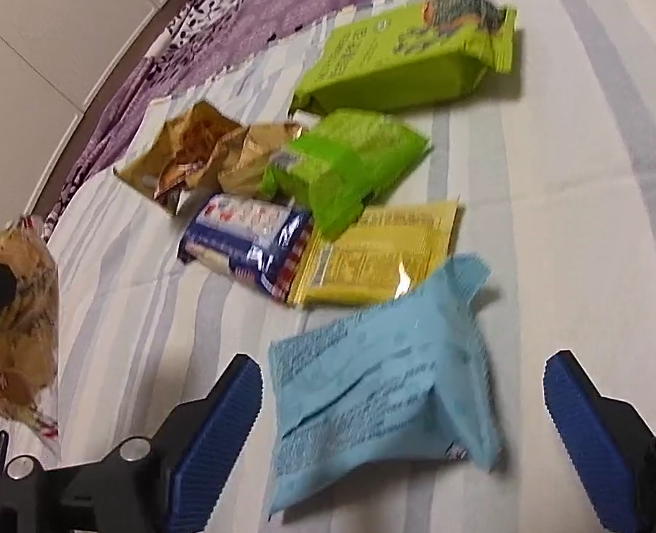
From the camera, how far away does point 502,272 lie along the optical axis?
0.165m

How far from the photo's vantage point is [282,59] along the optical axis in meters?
0.578

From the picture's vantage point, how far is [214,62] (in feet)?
2.529

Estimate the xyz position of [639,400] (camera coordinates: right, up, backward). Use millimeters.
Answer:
(96, -45, -110)

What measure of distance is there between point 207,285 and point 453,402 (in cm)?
19.4

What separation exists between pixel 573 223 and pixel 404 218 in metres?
0.075

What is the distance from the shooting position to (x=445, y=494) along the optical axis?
134 millimetres

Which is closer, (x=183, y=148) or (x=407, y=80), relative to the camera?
(x=407, y=80)

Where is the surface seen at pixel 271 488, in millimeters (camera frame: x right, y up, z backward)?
(-28, -97, -176)

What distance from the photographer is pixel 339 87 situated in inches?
9.83

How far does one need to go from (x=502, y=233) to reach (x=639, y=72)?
0.392ft

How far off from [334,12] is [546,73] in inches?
18.58

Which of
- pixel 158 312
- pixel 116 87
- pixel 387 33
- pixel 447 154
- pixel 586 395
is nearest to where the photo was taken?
pixel 586 395

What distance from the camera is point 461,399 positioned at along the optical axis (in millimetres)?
123

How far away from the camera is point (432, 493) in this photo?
137mm

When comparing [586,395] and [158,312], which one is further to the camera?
[158,312]

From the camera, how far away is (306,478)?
0.466ft

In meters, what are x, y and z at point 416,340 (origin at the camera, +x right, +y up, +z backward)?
(0.027, -0.023, -0.135)

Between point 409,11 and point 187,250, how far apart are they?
0.217m

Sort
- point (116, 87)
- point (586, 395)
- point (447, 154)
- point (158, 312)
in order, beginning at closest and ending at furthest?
point (586, 395), point (447, 154), point (158, 312), point (116, 87)

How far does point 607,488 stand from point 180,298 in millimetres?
271

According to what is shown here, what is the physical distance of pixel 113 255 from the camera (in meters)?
0.409
